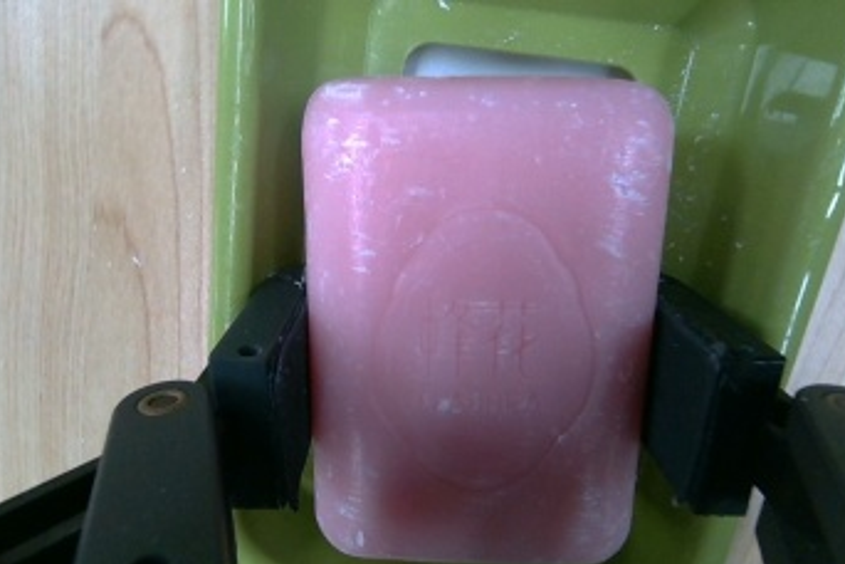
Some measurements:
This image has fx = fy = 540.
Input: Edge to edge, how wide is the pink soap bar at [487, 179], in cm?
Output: That'd be about 4.7 cm.
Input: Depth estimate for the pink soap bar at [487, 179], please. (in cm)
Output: I'd estimate 6.9 cm.
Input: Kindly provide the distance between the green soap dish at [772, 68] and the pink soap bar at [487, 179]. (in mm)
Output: Roughly 57 mm in a straight line.
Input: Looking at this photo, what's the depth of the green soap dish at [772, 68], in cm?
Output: 8.7 cm or so.
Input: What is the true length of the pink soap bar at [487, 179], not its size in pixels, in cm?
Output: It's about 6.8 cm long.
